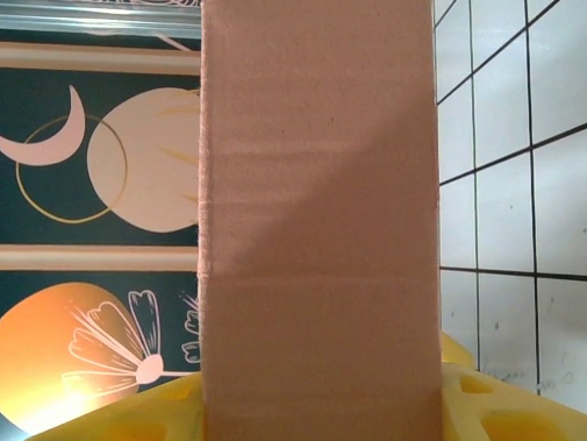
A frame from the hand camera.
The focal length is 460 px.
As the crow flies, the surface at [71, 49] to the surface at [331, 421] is 90.7 centimetres.
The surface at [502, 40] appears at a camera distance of 40.4 centimetres.
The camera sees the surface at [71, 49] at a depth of 82.1 centimetres.
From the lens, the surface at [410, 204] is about 7.8 centimetres away.
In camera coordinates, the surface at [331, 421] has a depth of 7.8 centimetres.
